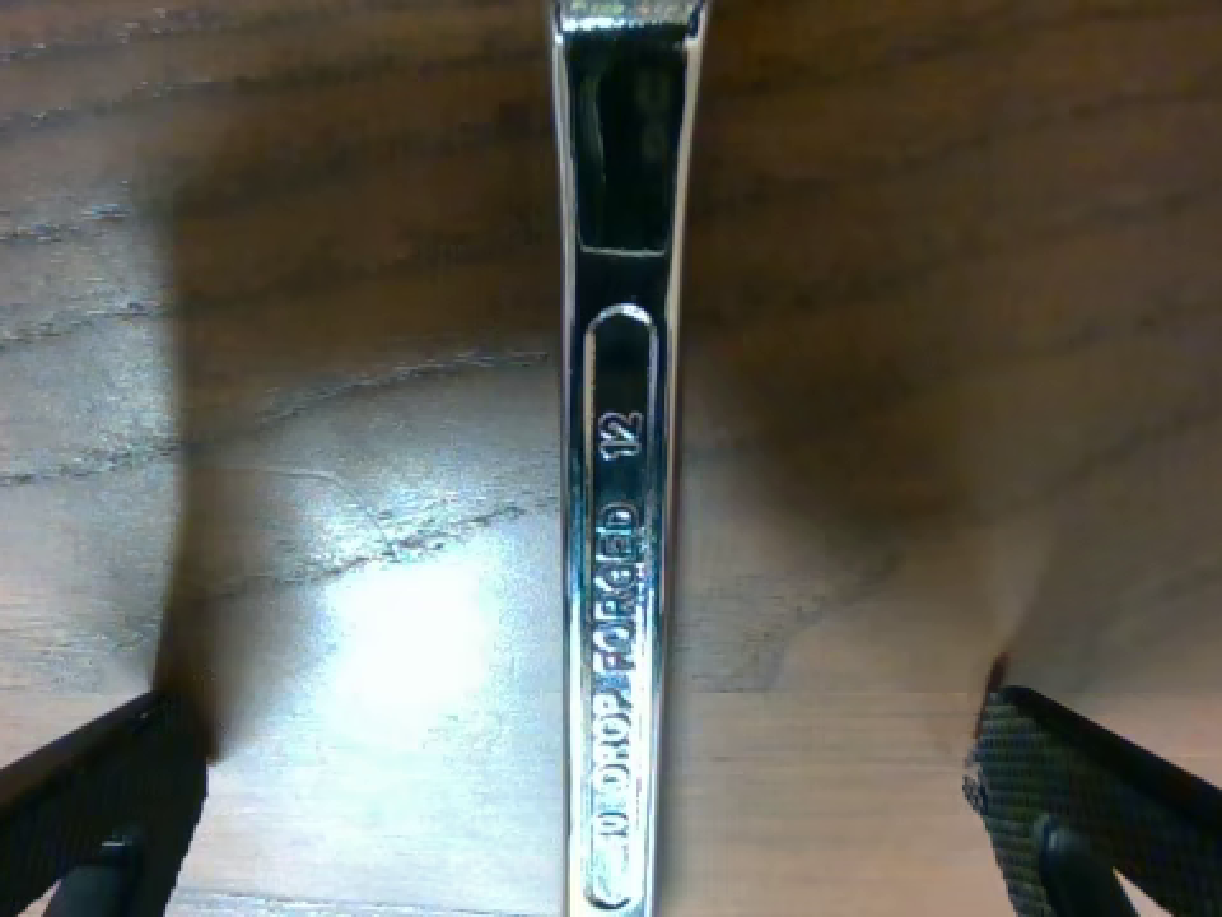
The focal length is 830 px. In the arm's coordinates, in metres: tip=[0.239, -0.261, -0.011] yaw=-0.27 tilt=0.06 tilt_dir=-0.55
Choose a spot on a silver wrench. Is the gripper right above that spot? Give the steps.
Silver wrench: at (612, 398)
Where the gripper would land: (571, 758)
Gap right in the picture ≈ 0.003 m
Gap up in the picture ≈ 0.045 m
Picture right, in the arm's axes = (cos(yaw), sin(yaw)) = (cos(-0.27), sin(-0.27)) = (0.964, -0.267)
Picture up, in the arm's axes = (-sin(yaw), cos(yaw)) = (0.267, 0.964)
Move = gap right · picture right + gap up · picture up = 0.003 · (0.964, -0.267) + 0.045 · (0.267, 0.964) = (0.015, 0.043) m
New position = tip + move = (0.239, -0.261) + (0.015, 0.043) = (0.254, -0.218) m
Distance to move = √(0.015² + 0.043²) = 0.046 m
Lined up (within 0.02 m)? 0.046 ≥ 0.02, so no
